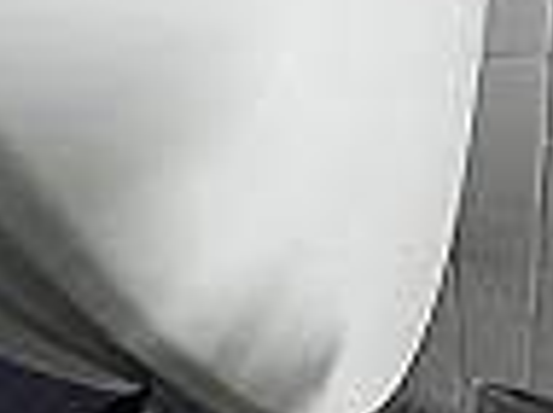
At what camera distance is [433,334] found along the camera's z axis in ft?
2.223

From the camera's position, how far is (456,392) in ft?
2.364

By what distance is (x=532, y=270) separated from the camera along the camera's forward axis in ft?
1.842

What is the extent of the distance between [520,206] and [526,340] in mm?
181

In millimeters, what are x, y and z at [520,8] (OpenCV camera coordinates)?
(194, -158, 432)

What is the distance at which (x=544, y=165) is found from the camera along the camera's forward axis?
19.52 inches

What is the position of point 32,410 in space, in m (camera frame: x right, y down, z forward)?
(-0.294, 0.246, 0.602)

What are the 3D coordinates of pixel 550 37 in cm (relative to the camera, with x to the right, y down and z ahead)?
(21.8, -13.6, 43.6)

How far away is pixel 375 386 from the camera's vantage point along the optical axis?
22.6cm

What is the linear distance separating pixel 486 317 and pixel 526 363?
0.253ft

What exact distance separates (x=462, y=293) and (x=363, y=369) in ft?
1.472

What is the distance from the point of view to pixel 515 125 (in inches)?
19.22

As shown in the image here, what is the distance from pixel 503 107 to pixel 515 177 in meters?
0.073

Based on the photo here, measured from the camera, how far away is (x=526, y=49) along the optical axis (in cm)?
44.8

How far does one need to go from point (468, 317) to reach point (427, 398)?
0.184 m

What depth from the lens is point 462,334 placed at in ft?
2.155

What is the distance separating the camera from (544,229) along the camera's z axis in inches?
20.89
